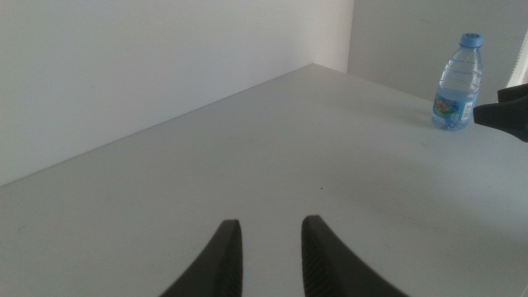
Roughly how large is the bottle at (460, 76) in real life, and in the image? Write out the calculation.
Physical size ≈ 16.6 cm
Opposite edges: (447, 130), (472, 33)
Size in pixels = √((472 - 447)² + (130 - 33)²) = 100 px
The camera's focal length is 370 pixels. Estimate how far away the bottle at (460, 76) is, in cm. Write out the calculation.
Distance from the camera = focal length × physical size / size in pixels = 370 × 16.6 / 100 = 61.4 cm
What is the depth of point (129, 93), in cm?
65.9
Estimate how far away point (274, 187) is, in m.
0.560
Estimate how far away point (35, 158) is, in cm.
60.0
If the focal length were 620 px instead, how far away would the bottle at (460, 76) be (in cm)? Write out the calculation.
Distance from the camera = focal length × physical size / size in pixels = 620 × 16.6 / 100 = 102.9 cm
